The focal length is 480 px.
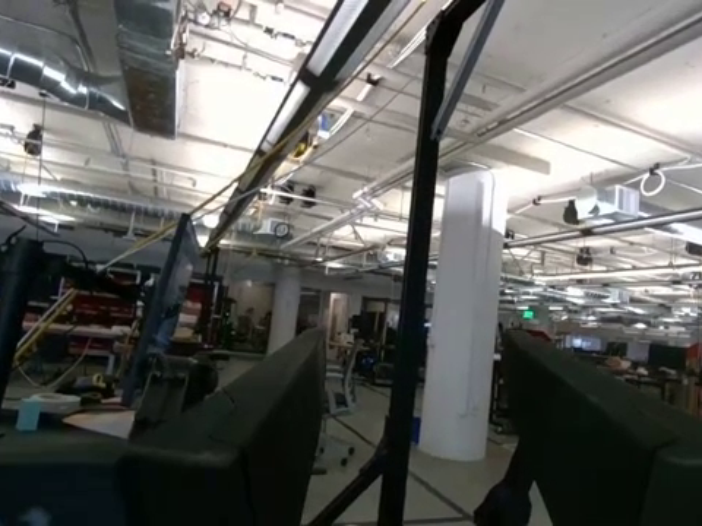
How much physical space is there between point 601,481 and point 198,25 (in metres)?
2.678

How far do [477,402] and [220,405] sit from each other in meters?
3.367

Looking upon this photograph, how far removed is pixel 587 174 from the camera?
3.422 m

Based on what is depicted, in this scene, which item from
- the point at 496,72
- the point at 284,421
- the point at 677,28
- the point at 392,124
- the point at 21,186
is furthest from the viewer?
the point at 21,186

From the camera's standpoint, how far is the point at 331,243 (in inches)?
179.28

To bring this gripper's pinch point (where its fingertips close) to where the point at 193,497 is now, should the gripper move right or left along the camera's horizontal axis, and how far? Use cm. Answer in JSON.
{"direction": "left", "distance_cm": 2.9}

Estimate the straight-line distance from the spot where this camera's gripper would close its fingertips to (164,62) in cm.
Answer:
240.8

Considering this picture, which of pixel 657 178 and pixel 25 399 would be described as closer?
pixel 25 399

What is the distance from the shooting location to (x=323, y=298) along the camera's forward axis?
179.23 inches

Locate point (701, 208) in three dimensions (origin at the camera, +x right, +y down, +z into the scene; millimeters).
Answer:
(2551, -399, 3306)

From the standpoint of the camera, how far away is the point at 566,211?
12.126ft

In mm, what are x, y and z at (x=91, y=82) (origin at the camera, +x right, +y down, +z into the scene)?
(-1361, -948, 2544)

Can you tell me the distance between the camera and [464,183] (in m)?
3.298

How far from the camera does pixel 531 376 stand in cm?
8.5

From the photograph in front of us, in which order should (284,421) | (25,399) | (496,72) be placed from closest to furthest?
(284,421) < (25,399) < (496,72)

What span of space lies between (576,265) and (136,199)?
4349 millimetres

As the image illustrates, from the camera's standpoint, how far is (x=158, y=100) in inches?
97.76

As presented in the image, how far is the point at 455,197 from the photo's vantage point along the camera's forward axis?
3318 millimetres

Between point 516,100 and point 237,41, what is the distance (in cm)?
148.5

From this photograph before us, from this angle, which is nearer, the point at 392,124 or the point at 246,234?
the point at 392,124

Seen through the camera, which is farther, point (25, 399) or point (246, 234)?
point (246, 234)

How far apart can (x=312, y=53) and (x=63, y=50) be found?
1806 millimetres

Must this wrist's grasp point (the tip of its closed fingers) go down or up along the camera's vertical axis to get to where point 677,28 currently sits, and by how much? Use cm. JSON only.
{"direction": "up", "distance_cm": 95.0}

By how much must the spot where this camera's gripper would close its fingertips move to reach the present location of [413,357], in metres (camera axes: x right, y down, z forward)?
(0.082, 0.127, 0.624)

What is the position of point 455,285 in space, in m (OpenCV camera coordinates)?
(0.724, 0.157, 3.241)

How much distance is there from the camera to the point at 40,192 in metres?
4.429

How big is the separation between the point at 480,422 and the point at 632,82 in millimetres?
2264
